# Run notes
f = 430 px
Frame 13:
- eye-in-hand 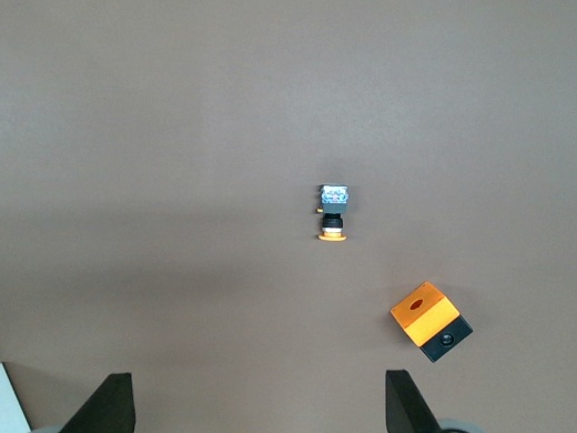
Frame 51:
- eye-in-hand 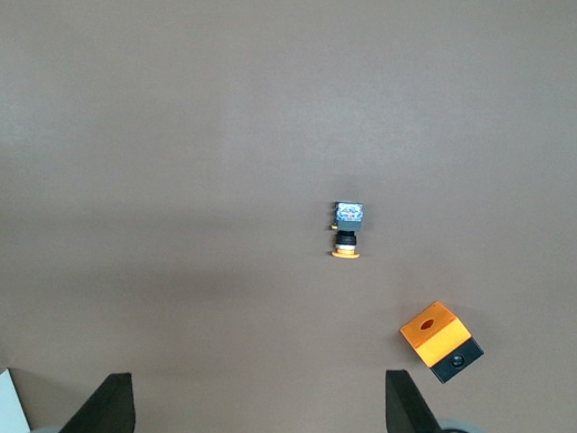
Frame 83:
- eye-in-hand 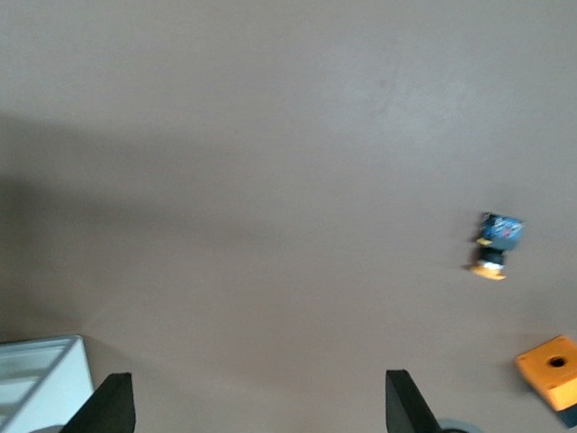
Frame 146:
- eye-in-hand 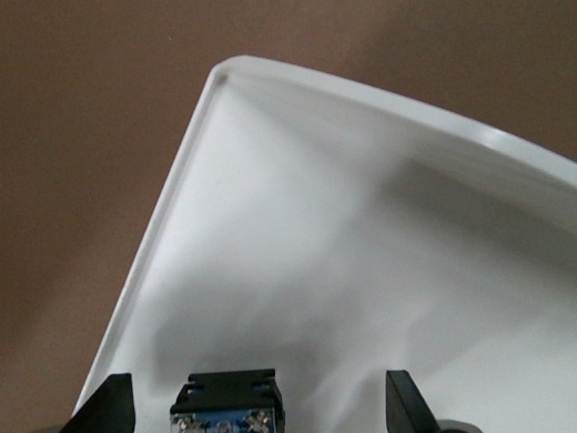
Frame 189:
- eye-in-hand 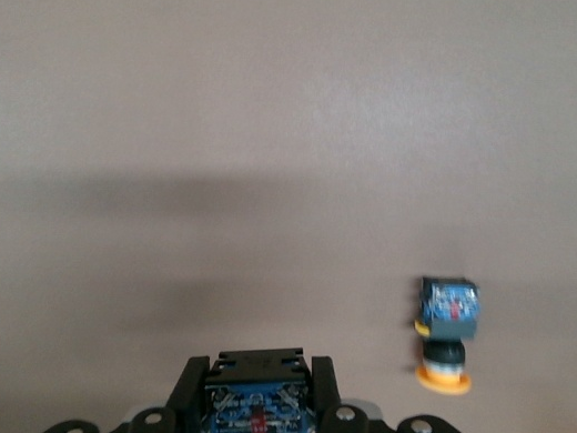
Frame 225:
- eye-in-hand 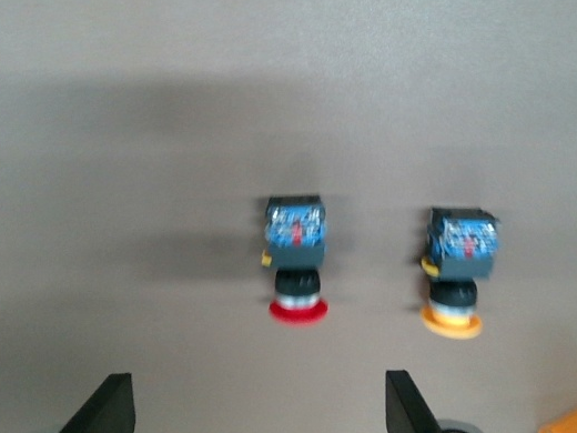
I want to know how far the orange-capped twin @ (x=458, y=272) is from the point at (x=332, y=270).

I'd say 8.0 cm.

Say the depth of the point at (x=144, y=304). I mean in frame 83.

The camera is 54.8 cm from the point at (x=144, y=304).

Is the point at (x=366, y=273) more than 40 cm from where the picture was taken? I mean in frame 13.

yes

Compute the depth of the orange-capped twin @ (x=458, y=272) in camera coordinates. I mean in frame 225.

I'd say 26.0 cm.

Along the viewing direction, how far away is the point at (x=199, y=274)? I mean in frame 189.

Its depth is about 32.1 cm.

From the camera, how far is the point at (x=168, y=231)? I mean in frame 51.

It's 61.5 cm away.

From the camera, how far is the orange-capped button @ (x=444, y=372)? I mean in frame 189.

29.9 cm, roughly.

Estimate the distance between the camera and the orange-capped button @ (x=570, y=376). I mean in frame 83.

51.9 cm.

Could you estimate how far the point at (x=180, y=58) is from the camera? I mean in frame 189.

The point at (x=180, y=58) sits about 29.9 cm away.

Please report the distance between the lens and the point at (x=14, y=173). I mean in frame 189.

Maybe 31.3 cm.

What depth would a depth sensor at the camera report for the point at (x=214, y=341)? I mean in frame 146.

The depth is 21.1 cm.

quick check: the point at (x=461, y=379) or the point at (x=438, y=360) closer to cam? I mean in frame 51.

It's the point at (x=438, y=360).

